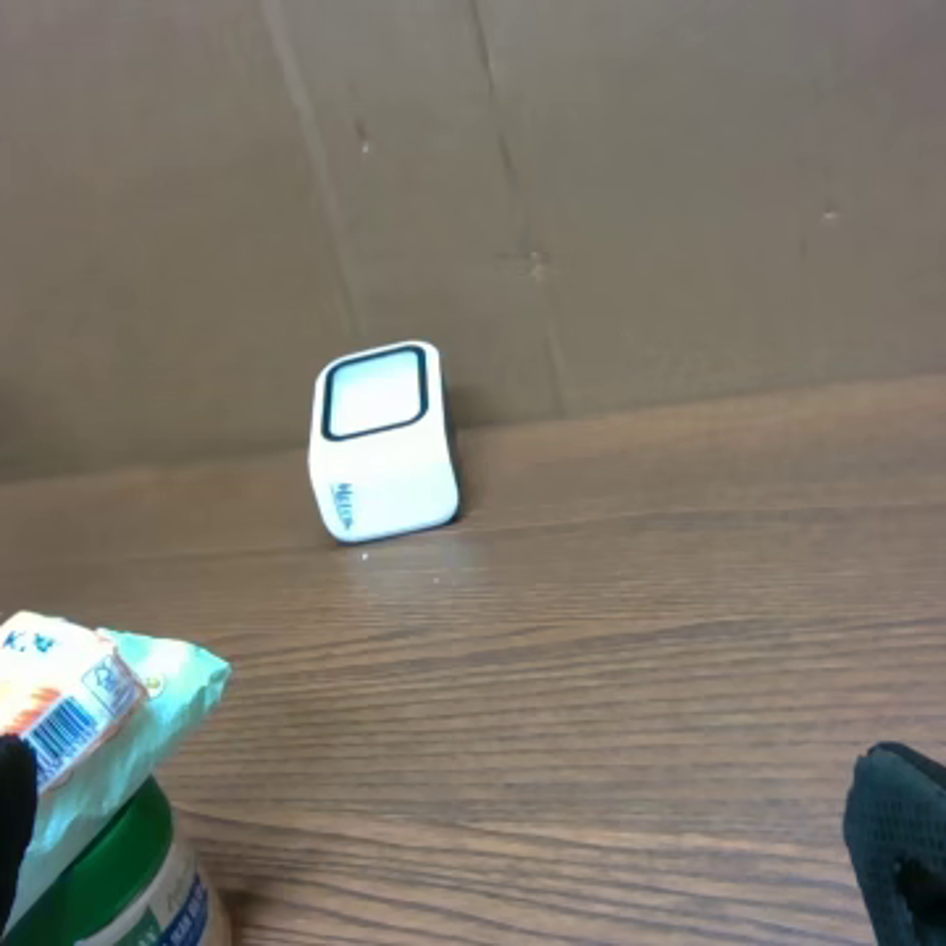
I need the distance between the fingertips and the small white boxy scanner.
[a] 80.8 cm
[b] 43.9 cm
[b]
